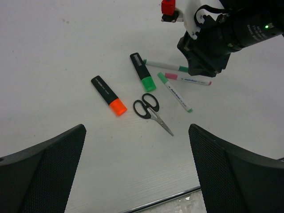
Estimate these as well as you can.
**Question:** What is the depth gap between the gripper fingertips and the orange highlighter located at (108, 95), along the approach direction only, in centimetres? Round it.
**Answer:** 19 cm

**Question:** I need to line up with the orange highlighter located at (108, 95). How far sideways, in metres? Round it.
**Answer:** 0.07 m left

